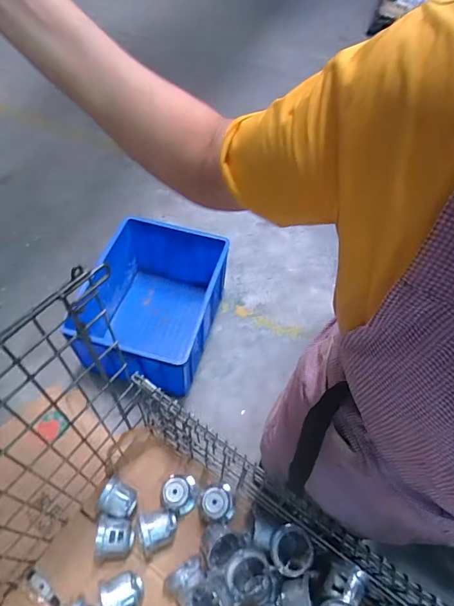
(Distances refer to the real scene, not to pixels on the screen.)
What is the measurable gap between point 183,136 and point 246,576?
0.870m

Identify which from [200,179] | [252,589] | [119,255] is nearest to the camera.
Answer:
[200,179]

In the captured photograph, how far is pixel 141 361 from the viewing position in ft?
3.747

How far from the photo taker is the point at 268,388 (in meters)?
1.365

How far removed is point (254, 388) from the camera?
4.482 ft

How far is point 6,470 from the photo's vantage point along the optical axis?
64.3 cm

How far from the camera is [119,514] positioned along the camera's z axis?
2.953ft

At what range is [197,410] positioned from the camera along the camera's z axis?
1.303m

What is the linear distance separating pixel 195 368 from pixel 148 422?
1.245ft

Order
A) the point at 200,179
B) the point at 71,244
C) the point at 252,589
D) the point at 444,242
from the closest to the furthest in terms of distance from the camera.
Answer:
the point at 444,242 < the point at 200,179 < the point at 252,589 < the point at 71,244

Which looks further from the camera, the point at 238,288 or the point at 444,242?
the point at 238,288

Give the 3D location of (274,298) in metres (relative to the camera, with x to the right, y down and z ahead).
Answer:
(0.190, -0.017, 1.577)

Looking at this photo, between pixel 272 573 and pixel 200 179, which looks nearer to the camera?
pixel 200 179

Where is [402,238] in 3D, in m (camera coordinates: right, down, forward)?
(0.101, -0.037, 0.225)

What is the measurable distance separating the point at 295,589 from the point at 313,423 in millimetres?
520

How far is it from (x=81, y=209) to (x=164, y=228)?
2.165 ft

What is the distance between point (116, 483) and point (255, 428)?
50.8 centimetres

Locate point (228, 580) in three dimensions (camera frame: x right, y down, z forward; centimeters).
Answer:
(0.3, 55.7, 78.6)

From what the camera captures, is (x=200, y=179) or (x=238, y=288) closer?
(x=200, y=179)

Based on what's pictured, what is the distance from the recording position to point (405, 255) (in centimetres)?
22.8

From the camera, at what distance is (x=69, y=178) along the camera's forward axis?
193.9 centimetres

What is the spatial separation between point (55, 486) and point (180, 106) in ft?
2.566

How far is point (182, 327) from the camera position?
146.2 cm
